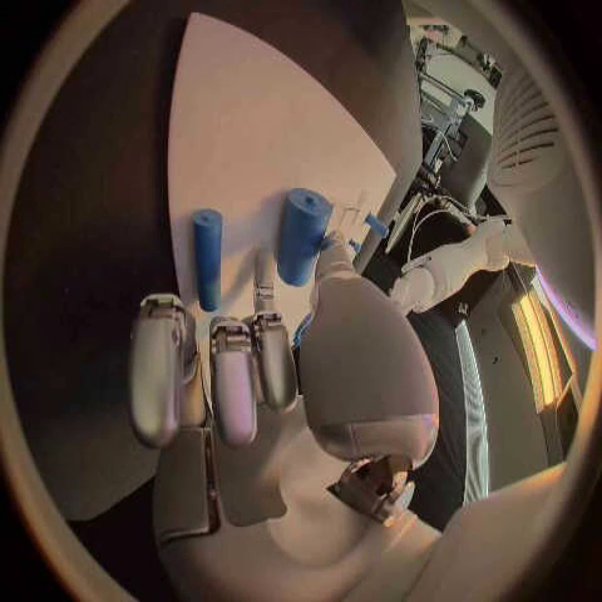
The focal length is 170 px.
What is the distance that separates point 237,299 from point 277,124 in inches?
4.29

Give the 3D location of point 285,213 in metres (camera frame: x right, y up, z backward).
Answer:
(-0.008, 0.051, -0.116)

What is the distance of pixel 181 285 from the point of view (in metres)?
0.088

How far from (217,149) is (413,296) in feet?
1.390

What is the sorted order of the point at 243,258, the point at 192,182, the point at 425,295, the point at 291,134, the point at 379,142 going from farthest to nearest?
the point at 425,295
the point at 379,142
the point at 243,258
the point at 291,134
the point at 192,182

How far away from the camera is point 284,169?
0.099m

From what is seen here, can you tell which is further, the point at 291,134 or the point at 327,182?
the point at 327,182

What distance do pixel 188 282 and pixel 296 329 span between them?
0.274m

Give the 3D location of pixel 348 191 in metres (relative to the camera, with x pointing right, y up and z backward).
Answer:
(0.059, 0.101, -0.175)

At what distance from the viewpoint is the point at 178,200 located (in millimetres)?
62

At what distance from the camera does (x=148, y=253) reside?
64 millimetres

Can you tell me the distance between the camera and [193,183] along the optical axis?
64 mm

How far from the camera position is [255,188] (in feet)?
0.303

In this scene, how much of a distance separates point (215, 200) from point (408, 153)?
422 millimetres

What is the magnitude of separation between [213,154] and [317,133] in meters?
0.076

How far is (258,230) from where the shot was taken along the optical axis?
0.115 m

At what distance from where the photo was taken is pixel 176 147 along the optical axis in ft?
0.158

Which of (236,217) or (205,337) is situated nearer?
(236,217)

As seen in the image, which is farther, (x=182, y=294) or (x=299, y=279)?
(x=299, y=279)

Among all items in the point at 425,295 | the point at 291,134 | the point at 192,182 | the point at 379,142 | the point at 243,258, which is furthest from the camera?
the point at 425,295

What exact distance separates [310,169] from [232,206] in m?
0.066

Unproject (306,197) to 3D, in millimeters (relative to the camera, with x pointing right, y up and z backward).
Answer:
(7, 58, -111)

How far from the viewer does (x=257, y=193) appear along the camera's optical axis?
0.096 m
